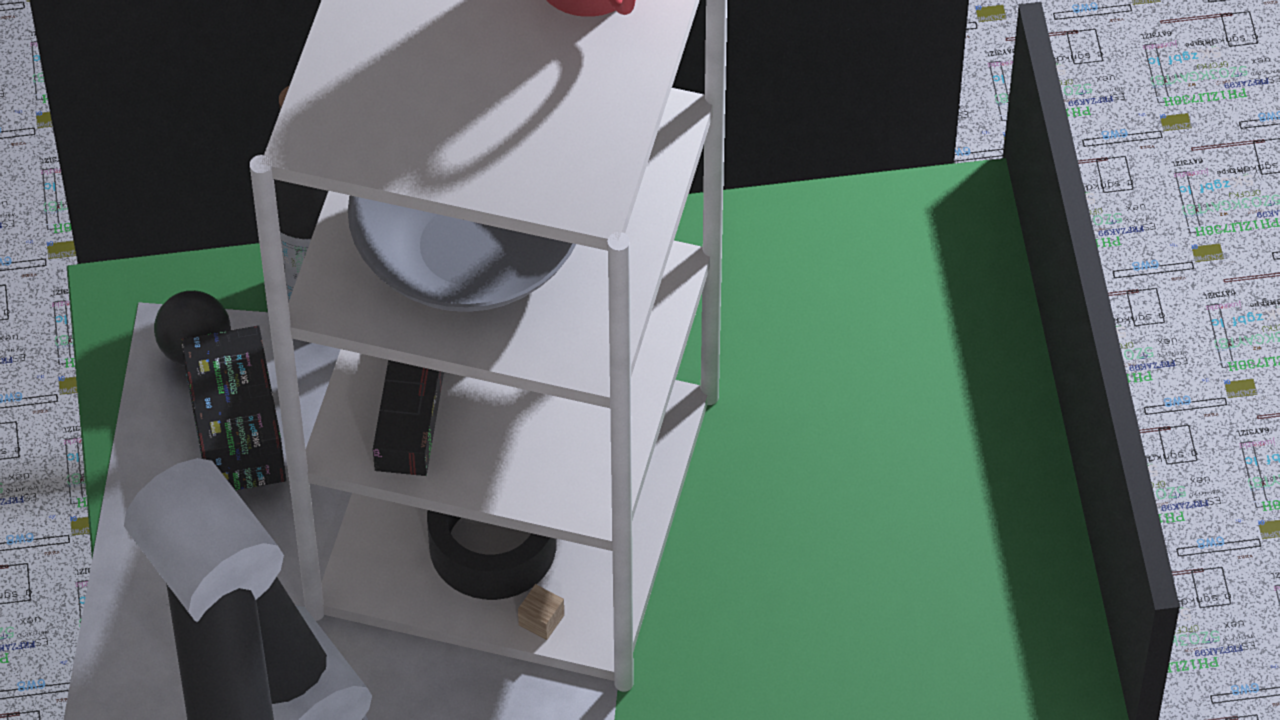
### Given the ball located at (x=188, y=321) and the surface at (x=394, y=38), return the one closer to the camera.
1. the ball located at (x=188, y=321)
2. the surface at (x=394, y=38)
2.

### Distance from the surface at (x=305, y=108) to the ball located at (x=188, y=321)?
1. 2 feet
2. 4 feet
1.

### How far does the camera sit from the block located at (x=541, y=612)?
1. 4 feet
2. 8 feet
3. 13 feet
3.

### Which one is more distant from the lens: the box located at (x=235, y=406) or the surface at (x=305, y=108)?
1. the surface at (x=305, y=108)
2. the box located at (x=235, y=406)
2.

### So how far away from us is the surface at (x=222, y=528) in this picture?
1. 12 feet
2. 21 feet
1.

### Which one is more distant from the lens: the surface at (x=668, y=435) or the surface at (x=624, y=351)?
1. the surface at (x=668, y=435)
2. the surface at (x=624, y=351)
1.

